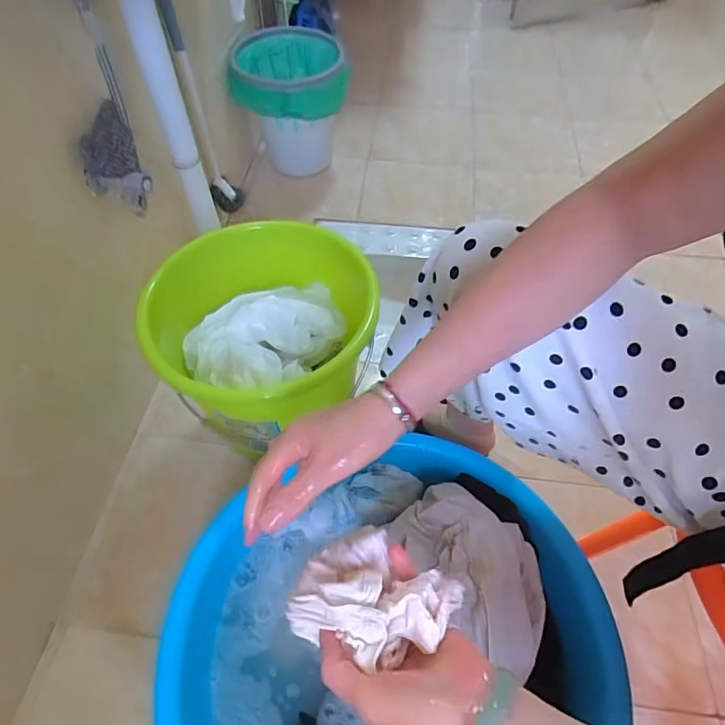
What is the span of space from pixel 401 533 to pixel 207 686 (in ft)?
0.956

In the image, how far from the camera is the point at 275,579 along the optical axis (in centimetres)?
61.3

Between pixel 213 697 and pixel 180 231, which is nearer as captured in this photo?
pixel 213 697

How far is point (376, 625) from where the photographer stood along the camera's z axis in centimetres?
30.9

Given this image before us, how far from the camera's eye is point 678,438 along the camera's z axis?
40.3 centimetres

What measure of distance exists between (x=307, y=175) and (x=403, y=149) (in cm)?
27.0

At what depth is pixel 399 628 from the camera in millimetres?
315

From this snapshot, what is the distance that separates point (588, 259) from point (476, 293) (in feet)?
0.258

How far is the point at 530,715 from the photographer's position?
26.4cm

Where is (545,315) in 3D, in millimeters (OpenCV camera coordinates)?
(137, -35, 345)

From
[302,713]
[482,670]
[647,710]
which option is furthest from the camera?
[647,710]

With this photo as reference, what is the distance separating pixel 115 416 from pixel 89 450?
6.9 centimetres

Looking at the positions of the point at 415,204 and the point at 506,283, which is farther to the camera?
the point at 415,204

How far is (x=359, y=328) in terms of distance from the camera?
843 millimetres

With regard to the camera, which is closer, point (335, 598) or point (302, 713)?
point (335, 598)

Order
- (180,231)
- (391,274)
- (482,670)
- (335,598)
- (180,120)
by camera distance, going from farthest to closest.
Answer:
1. (391,274)
2. (180,231)
3. (180,120)
4. (335,598)
5. (482,670)

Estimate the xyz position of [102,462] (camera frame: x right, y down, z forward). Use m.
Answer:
(-0.448, 0.172, 0.796)

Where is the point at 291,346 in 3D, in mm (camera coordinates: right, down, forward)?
(-104, -24, 680)

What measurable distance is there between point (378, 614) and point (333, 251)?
544 mm

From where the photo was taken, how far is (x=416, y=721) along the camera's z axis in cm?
27.0

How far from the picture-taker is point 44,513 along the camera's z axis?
0.750 metres

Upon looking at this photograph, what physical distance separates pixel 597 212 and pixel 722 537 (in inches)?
11.77

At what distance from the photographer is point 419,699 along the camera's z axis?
10.94 inches
